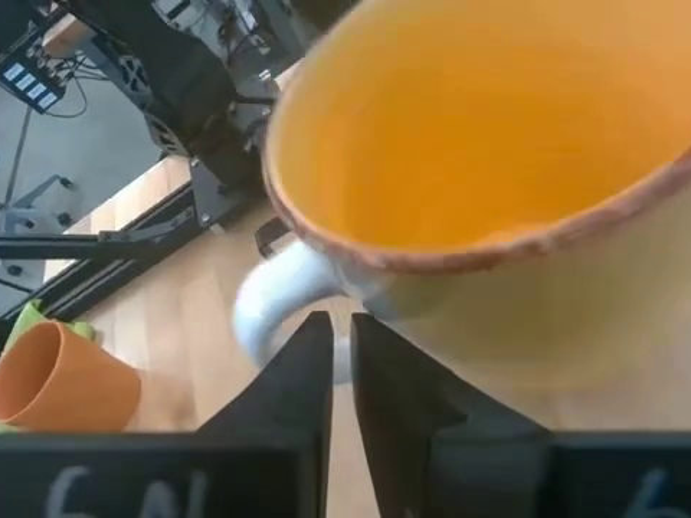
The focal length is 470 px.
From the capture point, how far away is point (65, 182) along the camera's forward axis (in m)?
2.782

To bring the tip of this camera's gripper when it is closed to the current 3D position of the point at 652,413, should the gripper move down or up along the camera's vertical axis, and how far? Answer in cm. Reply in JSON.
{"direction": "down", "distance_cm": 6.5}

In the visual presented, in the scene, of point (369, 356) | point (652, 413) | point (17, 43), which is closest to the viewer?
point (369, 356)

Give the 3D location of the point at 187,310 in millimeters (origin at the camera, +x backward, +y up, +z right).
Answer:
(-466, -52, -161)

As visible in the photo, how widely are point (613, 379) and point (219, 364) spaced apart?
29.6cm

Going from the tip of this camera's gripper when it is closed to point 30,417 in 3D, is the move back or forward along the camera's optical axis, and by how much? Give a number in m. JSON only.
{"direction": "forward", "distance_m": 0.236}

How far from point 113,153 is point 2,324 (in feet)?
8.022

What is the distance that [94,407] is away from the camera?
0.387 meters

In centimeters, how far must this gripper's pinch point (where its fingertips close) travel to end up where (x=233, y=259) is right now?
38.4

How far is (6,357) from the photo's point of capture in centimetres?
38.9

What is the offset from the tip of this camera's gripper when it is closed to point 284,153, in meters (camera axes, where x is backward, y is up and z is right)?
(-0.004, 0.044, -0.016)

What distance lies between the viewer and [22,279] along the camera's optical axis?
2.444 m

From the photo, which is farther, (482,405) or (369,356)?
(369,356)

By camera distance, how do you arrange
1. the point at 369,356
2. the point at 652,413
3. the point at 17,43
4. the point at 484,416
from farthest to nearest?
1. the point at 17,43
2. the point at 652,413
3. the point at 369,356
4. the point at 484,416

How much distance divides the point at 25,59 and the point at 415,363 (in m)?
1.931

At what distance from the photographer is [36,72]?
1.538 metres

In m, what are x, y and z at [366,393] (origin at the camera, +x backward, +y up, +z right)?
(-0.092, -0.026, 0.004)

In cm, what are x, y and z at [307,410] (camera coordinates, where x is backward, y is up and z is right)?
(-6.3, -2.1, -0.5)

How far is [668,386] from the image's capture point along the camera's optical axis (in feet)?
0.887

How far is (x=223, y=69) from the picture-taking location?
0.432 metres

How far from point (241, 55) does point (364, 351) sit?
2503mm

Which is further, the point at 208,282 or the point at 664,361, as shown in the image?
the point at 208,282

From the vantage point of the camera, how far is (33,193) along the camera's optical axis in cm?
276.1

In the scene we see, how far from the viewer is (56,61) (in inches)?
60.41

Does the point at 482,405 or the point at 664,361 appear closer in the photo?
the point at 482,405

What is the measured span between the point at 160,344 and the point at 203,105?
0.237 m

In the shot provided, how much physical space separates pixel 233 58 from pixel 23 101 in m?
1.066
